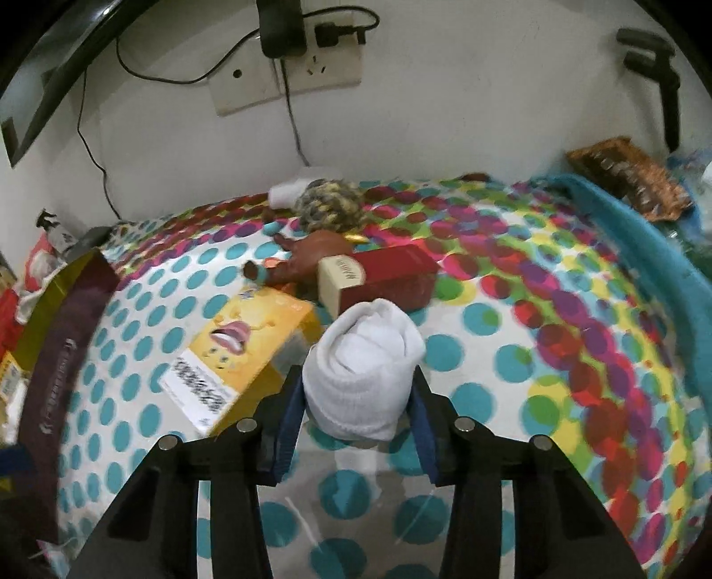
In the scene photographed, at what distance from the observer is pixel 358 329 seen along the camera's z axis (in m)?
0.11

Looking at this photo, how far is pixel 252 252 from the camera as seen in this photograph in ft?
0.74

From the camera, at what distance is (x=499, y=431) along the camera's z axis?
106 mm

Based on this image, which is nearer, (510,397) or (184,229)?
(510,397)

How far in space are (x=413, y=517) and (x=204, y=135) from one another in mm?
398

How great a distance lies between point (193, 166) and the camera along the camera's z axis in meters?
0.28

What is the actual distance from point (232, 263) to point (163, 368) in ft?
0.35

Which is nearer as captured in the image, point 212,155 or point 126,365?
point 126,365

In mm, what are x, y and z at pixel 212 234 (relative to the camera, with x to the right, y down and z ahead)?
(-154, -73, 262)

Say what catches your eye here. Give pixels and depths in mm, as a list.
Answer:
- yellow box (249, 351): 121 mm
- red box (382, 278): 132 mm
- rolled white sock (363, 369): 92 mm

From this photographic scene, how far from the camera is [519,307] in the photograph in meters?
0.15

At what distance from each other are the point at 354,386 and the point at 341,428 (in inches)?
0.77

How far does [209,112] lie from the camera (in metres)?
0.23

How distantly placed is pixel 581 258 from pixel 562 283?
4.8 cm

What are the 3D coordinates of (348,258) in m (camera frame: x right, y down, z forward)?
(-0.003, -0.022, 0.140)

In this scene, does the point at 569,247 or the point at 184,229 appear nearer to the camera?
the point at 569,247

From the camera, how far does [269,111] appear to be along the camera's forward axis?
0.23 meters

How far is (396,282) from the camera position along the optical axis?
137 millimetres
